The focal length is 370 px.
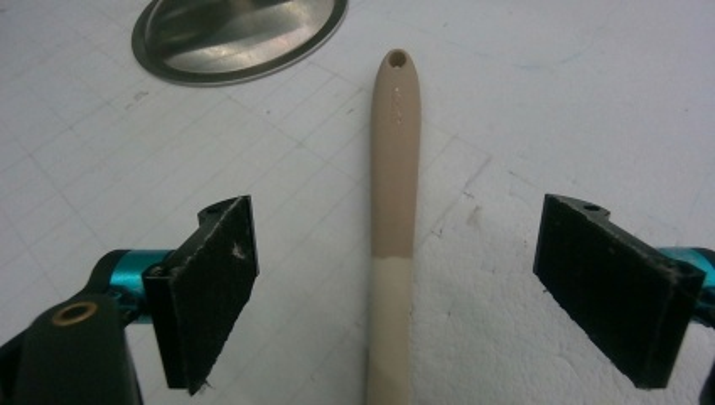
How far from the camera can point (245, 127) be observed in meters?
0.193

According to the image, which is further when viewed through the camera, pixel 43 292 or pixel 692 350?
pixel 43 292

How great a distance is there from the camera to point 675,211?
5.78 inches

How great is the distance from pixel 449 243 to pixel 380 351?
1.99 inches

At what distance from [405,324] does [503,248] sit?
0.050 m

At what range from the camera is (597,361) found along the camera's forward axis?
4.80 inches

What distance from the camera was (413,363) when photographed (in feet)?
0.417

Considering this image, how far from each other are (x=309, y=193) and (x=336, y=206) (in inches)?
0.58

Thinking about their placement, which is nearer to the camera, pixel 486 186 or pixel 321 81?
pixel 486 186

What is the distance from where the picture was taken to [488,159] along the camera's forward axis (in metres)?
0.168

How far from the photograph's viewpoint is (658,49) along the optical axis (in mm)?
196

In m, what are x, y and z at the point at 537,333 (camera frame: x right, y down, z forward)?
(0.063, 0.046, 0.128)

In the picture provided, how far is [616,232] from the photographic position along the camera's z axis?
7.5cm

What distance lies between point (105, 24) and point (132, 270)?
0.276 m

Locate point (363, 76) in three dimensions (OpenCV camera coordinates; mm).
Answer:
(3, -70, 206)

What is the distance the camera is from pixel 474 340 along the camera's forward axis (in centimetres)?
12.9

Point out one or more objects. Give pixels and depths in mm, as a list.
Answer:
- handle (393,152): 162 mm
